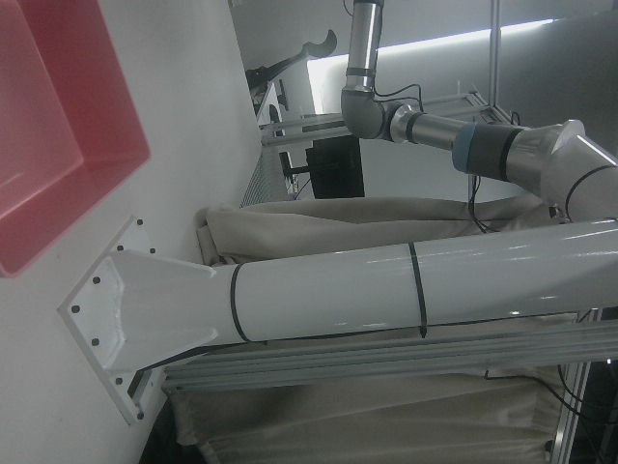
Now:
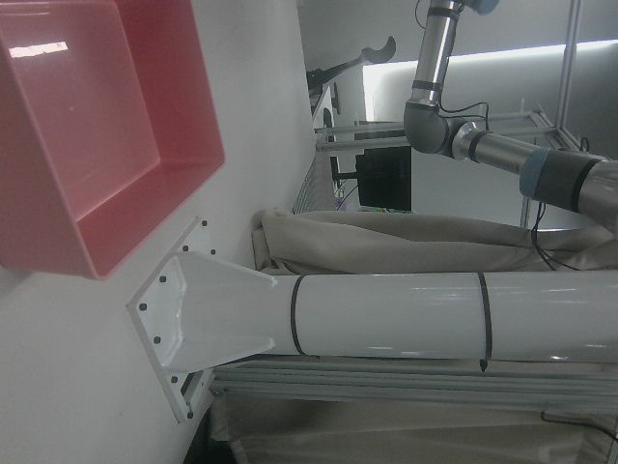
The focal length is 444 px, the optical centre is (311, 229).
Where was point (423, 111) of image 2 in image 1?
[359, 97]
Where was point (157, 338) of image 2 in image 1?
[95, 340]
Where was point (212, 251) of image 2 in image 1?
[152, 250]
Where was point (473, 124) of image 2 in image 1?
[408, 106]
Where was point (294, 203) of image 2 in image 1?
[242, 199]
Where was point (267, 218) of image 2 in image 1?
[211, 215]
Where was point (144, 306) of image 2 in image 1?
[77, 308]
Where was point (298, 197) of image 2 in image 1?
[247, 193]
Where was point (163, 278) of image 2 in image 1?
[97, 279]
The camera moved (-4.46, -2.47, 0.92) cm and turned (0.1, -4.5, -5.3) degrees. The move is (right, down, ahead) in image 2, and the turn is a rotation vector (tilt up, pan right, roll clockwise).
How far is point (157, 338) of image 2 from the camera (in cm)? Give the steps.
In image 1: (95, 340)
Lens distortion: small
Without the rotation = (95, 340) rotated by (-0.1, 4.5, 5.3) degrees = (128, 319)
Disparity in x = 128 − 157 = -29 px
Pixels from centre = 128 − 311 = -183 px
Depth = (focal length × move right − pixels from centre × move ahead) / disparity = (444 × (-4.46) − (-183) × 0.92) / (-29) = (-1980.24 − (-168.36)) / (-29) = -1811.88 / (-29) = 62.5 cm
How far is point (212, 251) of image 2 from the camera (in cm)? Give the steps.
In image 1: (152, 250)
Lens distortion: small
Without the rotation = (152, 250) rotated by (-0.1, 4.5, 5.3) degrees = (189, 237)
Disparity in x = 189 − 212 = -23 px
Pixels from centre = 189 − 311 = -122 px
Depth = (focal length × move right − pixels from centre × move ahead) / disparity = (444 × (-4.46) − (-122) × 0.92) / (-23) = (-1980.24 − (-112.24)) / (-23) = -1868 / (-23) = 81.2 cm
